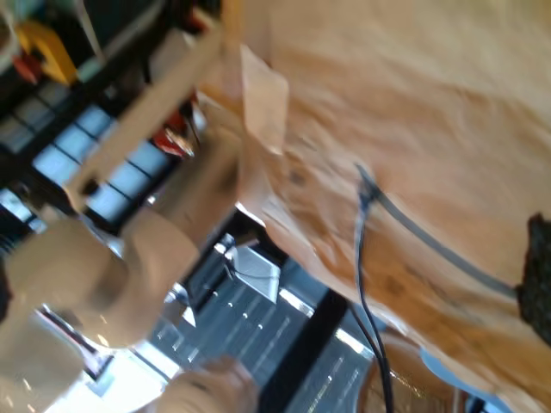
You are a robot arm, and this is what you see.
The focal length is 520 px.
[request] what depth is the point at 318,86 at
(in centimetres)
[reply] 41.7 centimetres
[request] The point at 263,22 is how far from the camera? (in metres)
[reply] 0.395 metres
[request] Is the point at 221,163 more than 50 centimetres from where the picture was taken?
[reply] yes
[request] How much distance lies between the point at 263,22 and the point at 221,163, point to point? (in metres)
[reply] 0.338 metres
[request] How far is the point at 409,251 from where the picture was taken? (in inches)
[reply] 20.9 inches
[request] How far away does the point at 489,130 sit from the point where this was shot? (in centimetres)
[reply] 33.7 centimetres
